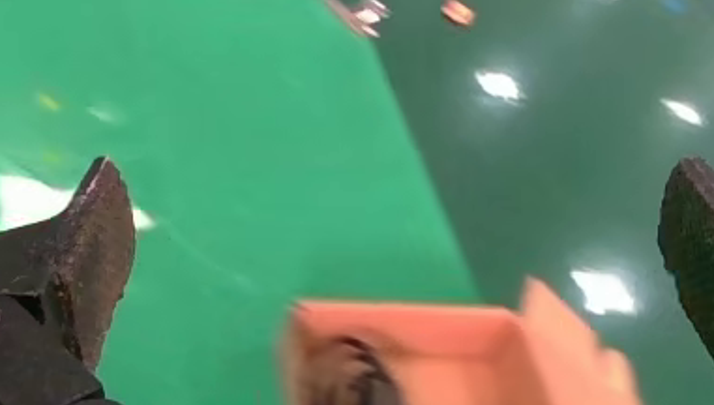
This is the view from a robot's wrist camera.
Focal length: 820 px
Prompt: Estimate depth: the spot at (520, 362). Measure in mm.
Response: ~643 mm

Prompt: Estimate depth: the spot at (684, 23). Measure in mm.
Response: ~2976 mm

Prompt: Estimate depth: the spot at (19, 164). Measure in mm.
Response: ~604 mm

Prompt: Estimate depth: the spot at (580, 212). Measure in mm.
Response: ~1967 mm

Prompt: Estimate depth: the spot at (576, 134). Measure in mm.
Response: ~2200 mm

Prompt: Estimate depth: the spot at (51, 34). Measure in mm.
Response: ~709 mm

